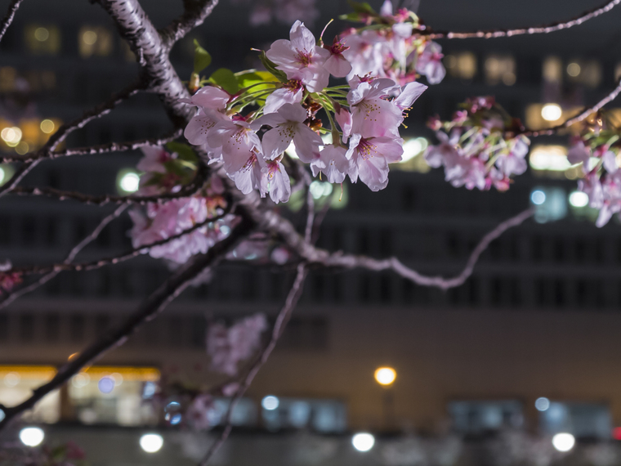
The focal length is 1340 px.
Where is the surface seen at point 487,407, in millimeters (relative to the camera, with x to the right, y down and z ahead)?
(7845, 7732, 59024)

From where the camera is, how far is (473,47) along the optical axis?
2389 inches

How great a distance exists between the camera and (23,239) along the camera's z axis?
56060 mm

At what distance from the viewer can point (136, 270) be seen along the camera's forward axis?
187 feet

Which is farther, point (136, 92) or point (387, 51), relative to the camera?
point (387, 51)

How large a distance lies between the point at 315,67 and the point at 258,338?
3.66 meters

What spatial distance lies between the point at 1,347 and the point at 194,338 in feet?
24.6

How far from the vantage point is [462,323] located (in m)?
58.7

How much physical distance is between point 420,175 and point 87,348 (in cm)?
5817

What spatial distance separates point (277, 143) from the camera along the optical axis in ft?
6.17

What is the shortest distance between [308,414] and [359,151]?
55867 millimetres

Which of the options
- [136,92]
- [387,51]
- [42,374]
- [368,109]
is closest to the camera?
[368,109]

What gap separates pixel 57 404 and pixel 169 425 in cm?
4978

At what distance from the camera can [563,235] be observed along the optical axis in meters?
60.9

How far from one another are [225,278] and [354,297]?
5570 millimetres

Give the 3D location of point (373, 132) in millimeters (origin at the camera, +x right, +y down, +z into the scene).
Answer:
(89, -141, 1900)

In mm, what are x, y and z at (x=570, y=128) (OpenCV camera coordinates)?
(698, -280, 3571)

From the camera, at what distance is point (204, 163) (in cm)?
285

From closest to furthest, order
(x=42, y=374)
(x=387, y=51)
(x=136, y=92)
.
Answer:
(x=136, y=92) → (x=387, y=51) → (x=42, y=374)

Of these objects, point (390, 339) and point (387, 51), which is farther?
point (390, 339)

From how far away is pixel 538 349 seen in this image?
195 feet

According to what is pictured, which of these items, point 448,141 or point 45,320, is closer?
point 448,141

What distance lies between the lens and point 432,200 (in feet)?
196
